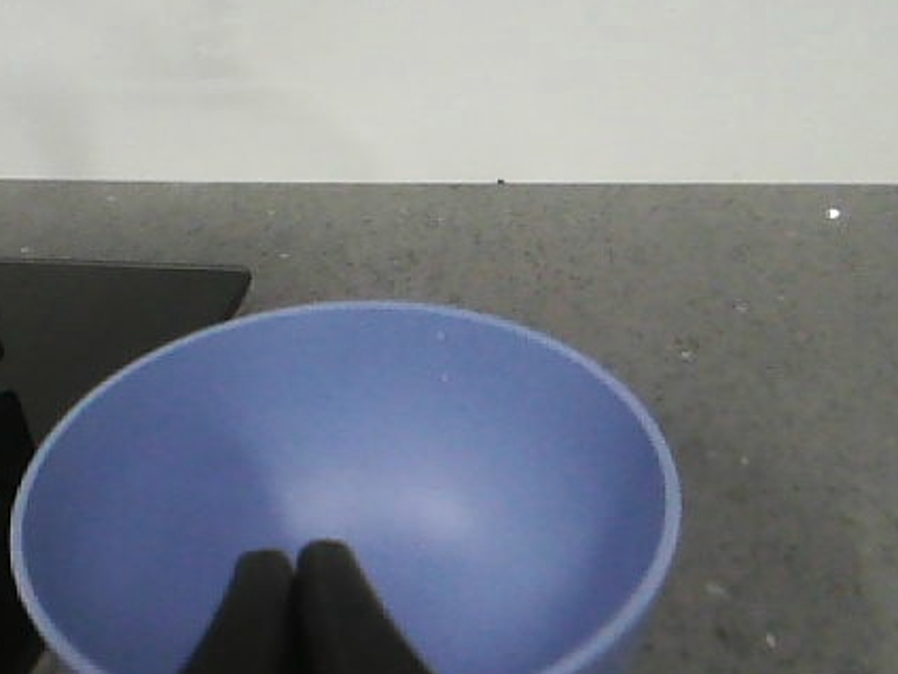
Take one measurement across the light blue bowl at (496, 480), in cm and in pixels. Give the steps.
Real size ≈ 14.2 cm
Opposite edges: (19, 498), (673, 550)
Apparent size = √((673 − 19)² + (550 − 498)²) = 656 px
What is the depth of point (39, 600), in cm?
21.0
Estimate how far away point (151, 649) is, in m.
0.247
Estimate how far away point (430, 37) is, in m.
0.507
